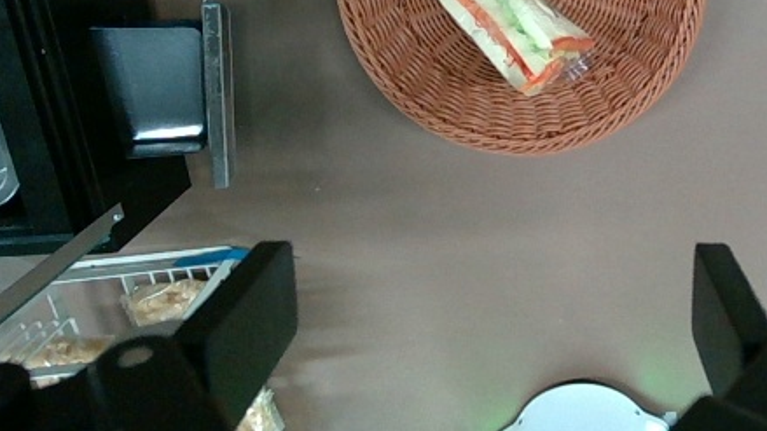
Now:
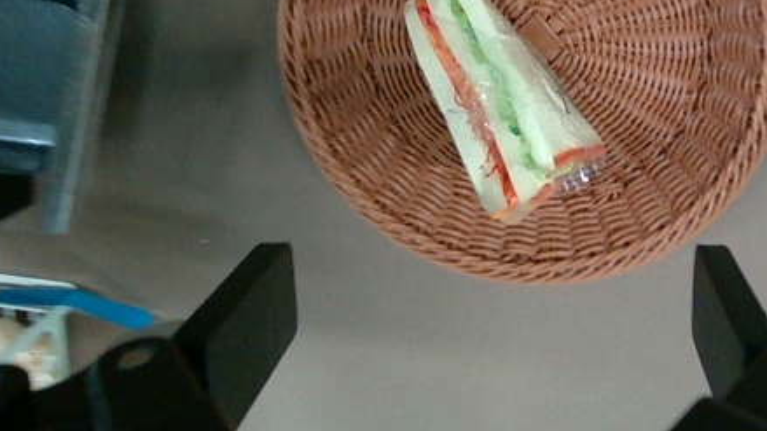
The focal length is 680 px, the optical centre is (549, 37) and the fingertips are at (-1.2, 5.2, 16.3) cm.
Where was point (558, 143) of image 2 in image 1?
[552, 33]
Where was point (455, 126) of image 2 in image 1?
[480, 40]
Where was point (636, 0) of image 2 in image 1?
out of view
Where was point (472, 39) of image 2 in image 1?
out of view
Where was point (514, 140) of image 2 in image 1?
[522, 37]
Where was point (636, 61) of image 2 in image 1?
out of view
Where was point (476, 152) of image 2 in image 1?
[498, 53]
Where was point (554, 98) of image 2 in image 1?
[545, 9]
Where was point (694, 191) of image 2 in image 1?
[662, 53]
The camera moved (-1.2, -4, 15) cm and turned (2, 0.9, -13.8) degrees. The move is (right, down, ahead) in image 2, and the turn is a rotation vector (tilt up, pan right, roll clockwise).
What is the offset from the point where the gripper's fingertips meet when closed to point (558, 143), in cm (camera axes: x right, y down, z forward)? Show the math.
In image 1: (552, 33)
Lens distortion: small
Corrected for the turn = (552, 33) rotated by (-2, -0.9, 13.8) degrees = (539, 56)
Disparity in y = 56 - 143 = -87 px
Pixels from centre = 56 - 37 = 19 px
Depth = (focal length × move down - pixels from centre × move ahead) / disparity = (680 × (-4) - 19 × 15) / (-87) = (-2720 - 285) / (-87) = -3005 / (-87) = 34.5 cm
Right of the camera = (x - centre x) × depth / focal length = (558 - 549) × 34.5 / 680 = 0.5 cm
Down from the camera = (y - centre y) × depth / focal length = (143 - 37) × 34.5 / 680 = 5.4 cm
From the fingertips = (right, down, depth) - fingertips = (0.5, 5.4, 34.5) - (-1.2, 5.2, 16.3) = (1.7, 0.2, 18.2) cm
Is that point where the fingertips would close? no
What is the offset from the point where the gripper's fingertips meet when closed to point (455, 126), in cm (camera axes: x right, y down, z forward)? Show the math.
In image 1: (480, 40)
Lens distortion: small
Corrected for the turn = (480, 40) rotated by (-2, -0.9, 13.8) degrees = (468, 46)
Disparity in y = 46 - 126 = -80 px
Pixels from centre = 46 - 37 = 9 px
Depth = (focal length × move down - pixels from centre × move ahead) / disparity = (680 × (-4) - 9 × 15) / (-80) = (-2720 - 135) / (-80) = -2855 / (-80) = 35.7 cm
Right of the camera = (x - centre x) × depth / focal length = (455 - 549) × 35.7 / 680 = -4.9 cm
Down from the camera = (y - centre y) × depth / focal length = (126 - 37) × 35.7 / 680 = 4.7 cm
From the fingertips = (right, down, depth) - fingertips = (-4.9, 4.7, 35.7) - (-1.2, 5.2, 16.3) = (-3.7, -0.5, 19.4) cm
Is that point where the fingertips would close? no
